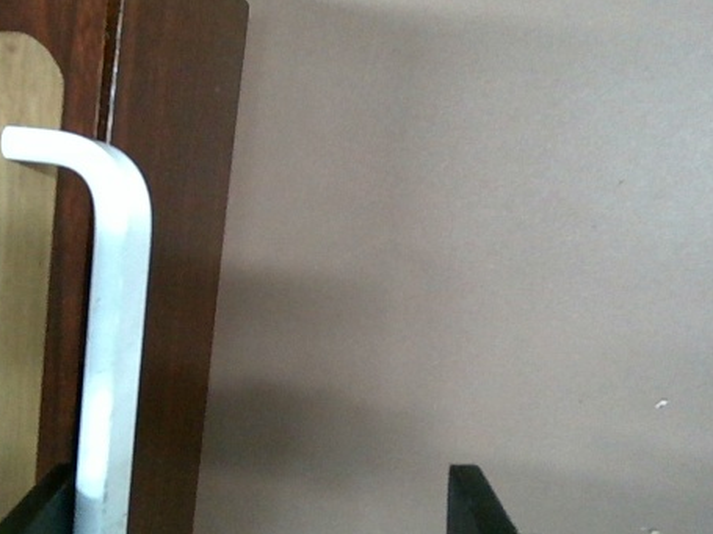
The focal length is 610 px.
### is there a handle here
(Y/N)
Y

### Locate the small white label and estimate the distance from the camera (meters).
I don't see the small white label anywhere in the frame.

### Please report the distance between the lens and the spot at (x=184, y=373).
Around 0.254 meters

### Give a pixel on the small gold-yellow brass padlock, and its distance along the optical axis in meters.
This photo doesn't show any small gold-yellow brass padlock.

